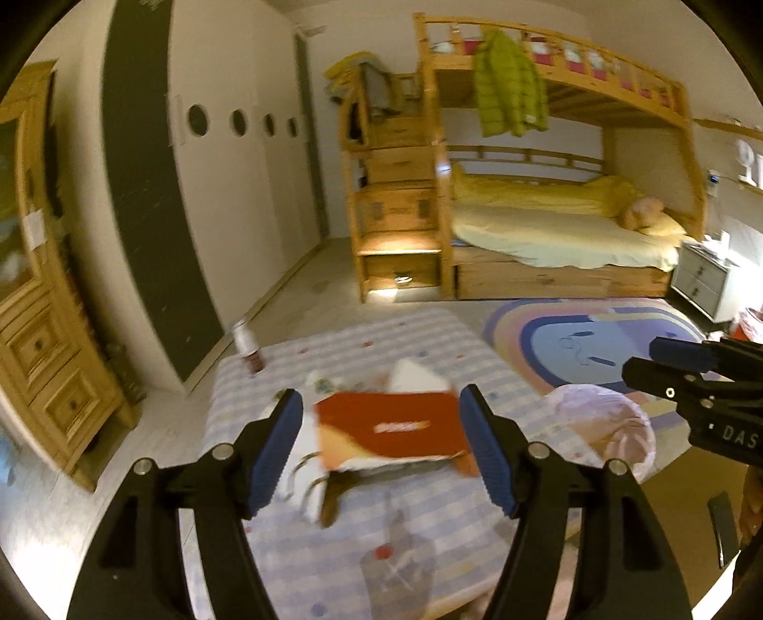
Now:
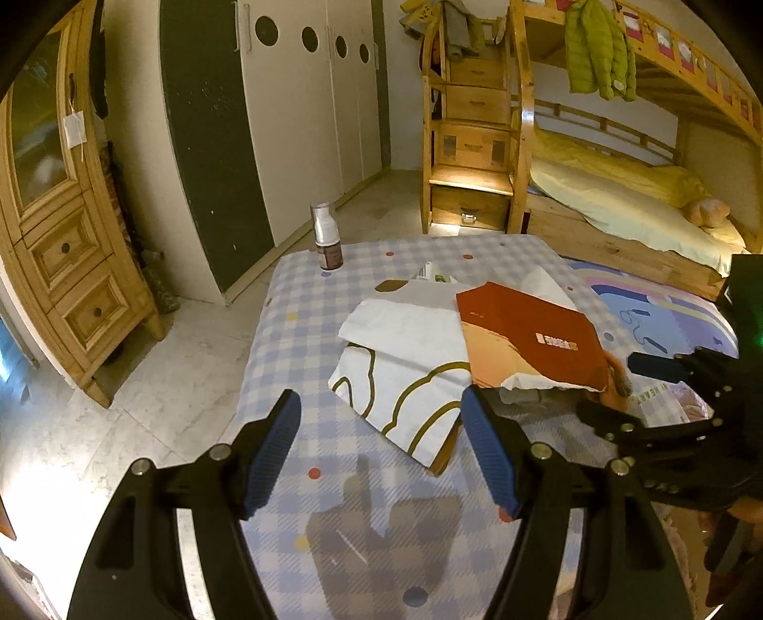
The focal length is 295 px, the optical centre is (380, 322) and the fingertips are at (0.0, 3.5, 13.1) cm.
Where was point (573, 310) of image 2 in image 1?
[430, 391]
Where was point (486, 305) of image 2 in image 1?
[336, 409]
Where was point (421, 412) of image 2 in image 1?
[301, 486]
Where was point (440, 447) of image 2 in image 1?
[319, 509]
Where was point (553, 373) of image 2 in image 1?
[392, 452]
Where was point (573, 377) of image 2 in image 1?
[418, 451]
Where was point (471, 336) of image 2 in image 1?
[325, 433]
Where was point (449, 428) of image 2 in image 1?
[322, 496]
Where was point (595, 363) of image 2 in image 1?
[450, 432]
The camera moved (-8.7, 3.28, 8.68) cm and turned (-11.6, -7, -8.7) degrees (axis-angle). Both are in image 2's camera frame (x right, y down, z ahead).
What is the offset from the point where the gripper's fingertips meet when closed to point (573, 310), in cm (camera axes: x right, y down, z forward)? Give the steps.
Same point in image 1: (430, 391)
Lens distortion: too large to triangulate
Estimated depth ≈ 21.9 cm
Right of the camera ≈ 17.1 cm
Down from the camera ≈ -1.1 cm
Offset = (right, down, depth) - fingertips = (17.1, -1.1, 21.9) - (0.0, 3.5, 13.1) = (17.1, -4.6, 8.8) cm
Between the fingers? no
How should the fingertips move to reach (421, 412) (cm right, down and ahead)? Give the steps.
Same point in image 1: (301, 486)
Lens distortion: too large to triangulate
Estimated depth ≈ 18.6 cm
Right of the camera ≈ 2.7 cm
Down from the camera ≈ 5.9 cm
Offset = (right, down, depth) - fingertips = (2.7, 5.9, 18.6) - (0.0, 3.5, 13.1) = (2.7, 2.4, 5.5) cm
Between the fingers? no
